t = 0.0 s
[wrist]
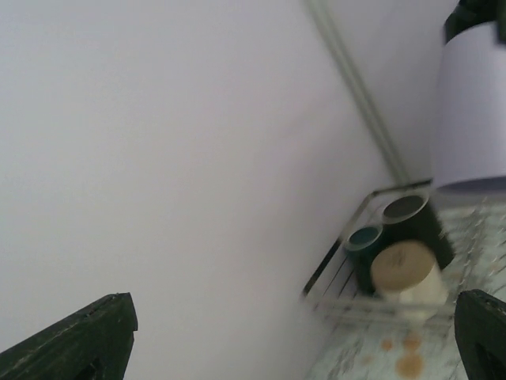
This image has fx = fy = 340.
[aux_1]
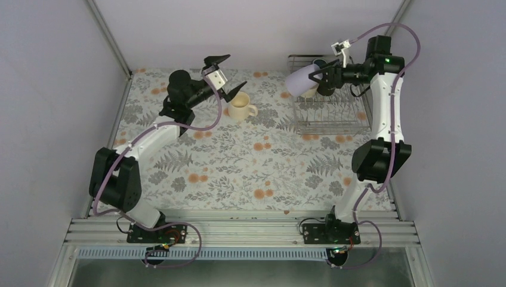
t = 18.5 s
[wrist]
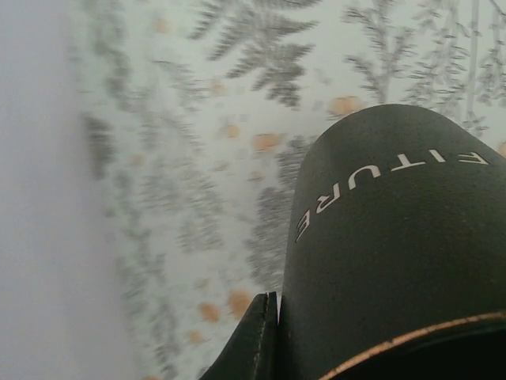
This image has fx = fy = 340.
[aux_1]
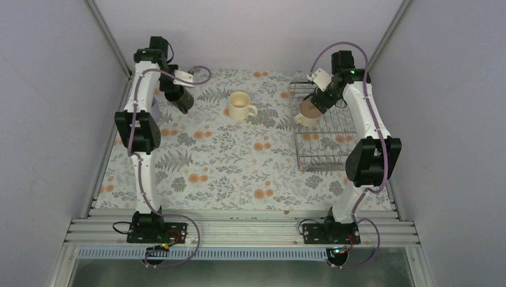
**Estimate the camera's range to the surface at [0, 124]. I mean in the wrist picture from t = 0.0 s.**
35.7 cm

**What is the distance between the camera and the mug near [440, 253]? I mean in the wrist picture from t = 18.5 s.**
5.5 cm

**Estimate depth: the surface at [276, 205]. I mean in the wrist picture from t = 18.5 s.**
24.3 cm

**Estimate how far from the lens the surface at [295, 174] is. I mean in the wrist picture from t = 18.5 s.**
23.0 cm

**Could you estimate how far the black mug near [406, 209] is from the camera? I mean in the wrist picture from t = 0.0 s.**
53.0 cm

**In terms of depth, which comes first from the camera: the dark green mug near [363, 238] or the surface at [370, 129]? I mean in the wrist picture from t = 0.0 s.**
the dark green mug near [363, 238]

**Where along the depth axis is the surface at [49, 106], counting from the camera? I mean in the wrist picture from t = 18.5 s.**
28.3 cm

